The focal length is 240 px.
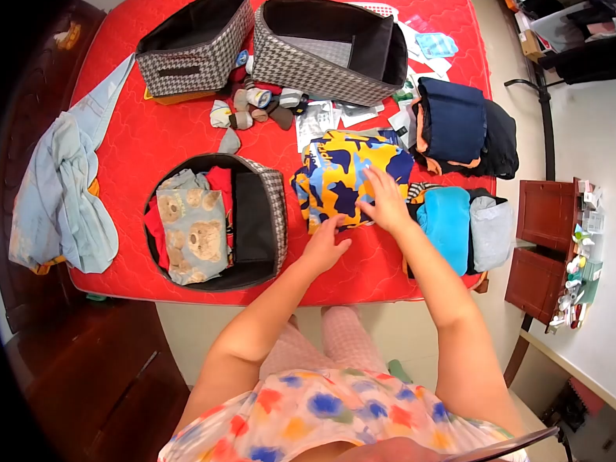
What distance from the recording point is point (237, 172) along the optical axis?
2.461 ft

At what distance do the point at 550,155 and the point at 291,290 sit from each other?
1.910 metres

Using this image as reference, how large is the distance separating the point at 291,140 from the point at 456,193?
1.822 feet

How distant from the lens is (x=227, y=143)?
2.328ft

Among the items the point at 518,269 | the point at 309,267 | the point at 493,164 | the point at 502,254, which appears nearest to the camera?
the point at 309,267

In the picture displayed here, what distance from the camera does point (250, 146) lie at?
0.740m

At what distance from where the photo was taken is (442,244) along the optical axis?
0.639 metres

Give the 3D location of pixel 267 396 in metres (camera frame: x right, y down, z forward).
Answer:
(-0.066, 0.220, 0.268)

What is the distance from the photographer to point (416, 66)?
674 millimetres

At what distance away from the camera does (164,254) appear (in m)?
0.665

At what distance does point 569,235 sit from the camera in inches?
26.70

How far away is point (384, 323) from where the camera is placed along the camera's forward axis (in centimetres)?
129.7

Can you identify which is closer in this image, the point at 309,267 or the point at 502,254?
the point at 309,267

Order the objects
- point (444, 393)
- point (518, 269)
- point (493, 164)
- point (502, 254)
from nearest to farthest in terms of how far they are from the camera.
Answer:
point (444, 393), point (493, 164), point (502, 254), point (518, 269)

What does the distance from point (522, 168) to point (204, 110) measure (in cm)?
175.3

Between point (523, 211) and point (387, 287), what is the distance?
1.127 metres

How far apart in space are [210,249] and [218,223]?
0.261 ft

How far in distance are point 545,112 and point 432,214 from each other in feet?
4.996

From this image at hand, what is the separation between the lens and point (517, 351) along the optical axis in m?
1.260

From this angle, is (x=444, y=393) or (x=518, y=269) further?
(x=518, y=269)

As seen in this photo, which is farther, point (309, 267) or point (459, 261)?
point (459, 261)

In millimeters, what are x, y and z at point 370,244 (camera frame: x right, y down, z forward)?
(210, 44, 795)

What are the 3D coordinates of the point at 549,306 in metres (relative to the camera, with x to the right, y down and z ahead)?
(1.302, 0.424, 0.769)
